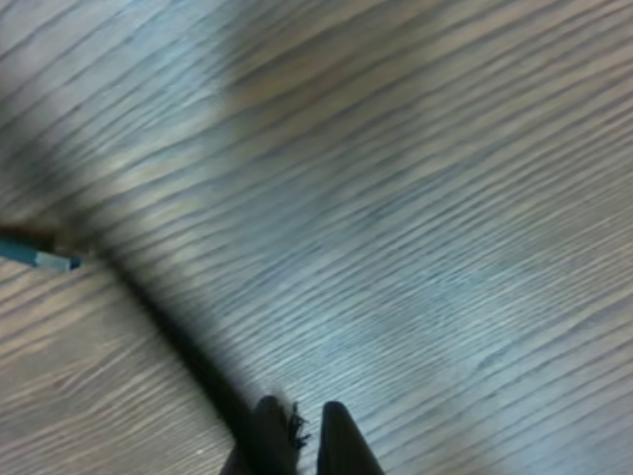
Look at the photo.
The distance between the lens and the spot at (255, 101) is 7.9 in.
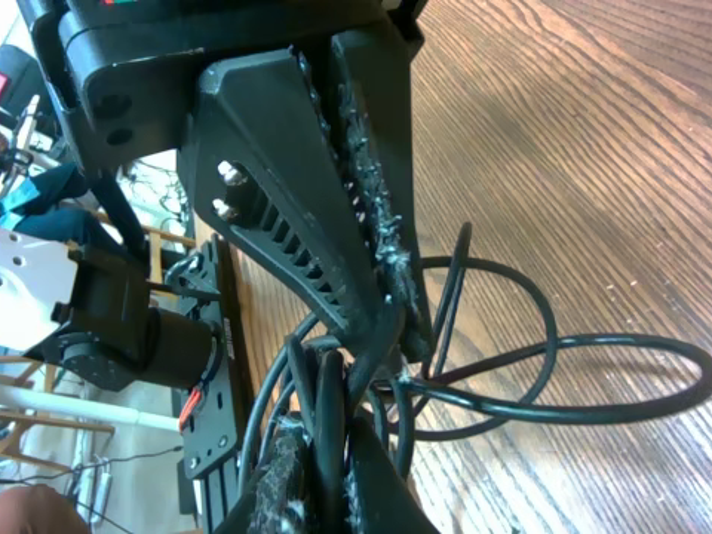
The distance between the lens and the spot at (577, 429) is 9.3 in.
